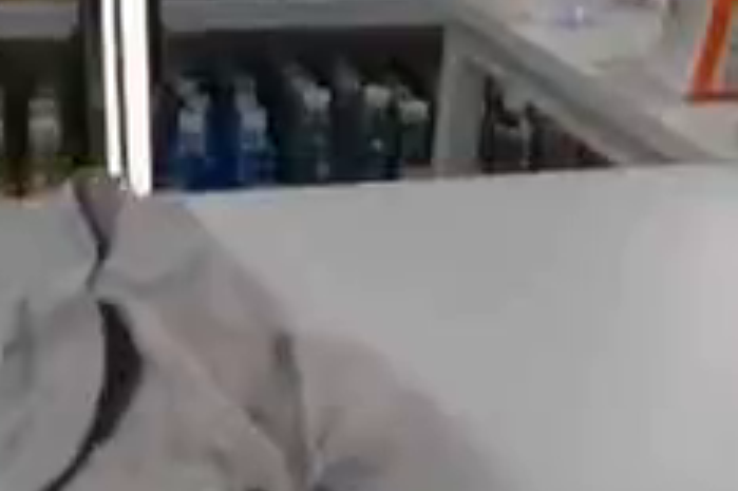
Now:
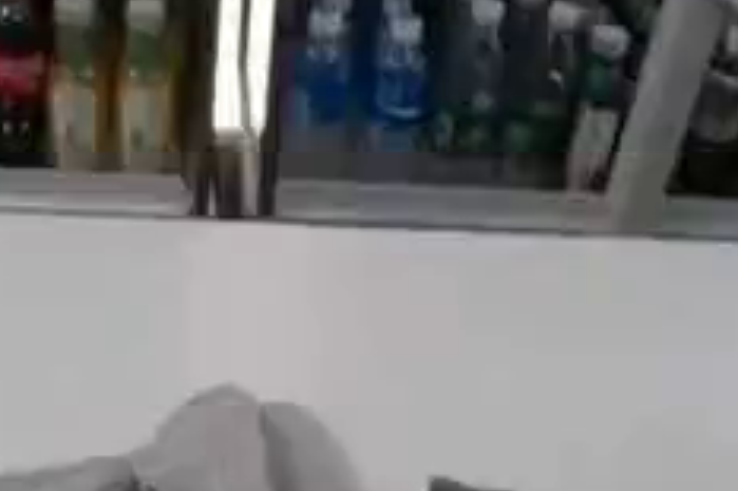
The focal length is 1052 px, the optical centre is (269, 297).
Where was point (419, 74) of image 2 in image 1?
[269, 152]
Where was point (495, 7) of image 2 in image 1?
[322, 95]
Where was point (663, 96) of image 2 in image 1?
[448, 142]
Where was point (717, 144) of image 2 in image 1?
hidden
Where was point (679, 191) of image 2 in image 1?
hidden
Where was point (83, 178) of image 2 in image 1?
hidden
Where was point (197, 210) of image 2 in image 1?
hidden
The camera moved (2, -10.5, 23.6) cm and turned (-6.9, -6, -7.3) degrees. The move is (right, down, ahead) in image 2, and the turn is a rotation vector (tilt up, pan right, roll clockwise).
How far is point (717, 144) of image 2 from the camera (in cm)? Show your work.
Same point in image 1: hidden, so can't triangulate
Depth ≈ 115.7 cm
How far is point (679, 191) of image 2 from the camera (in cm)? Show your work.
Same point in image 1: hidden, so can't triangulate
Depth ≈ 118.0 cm
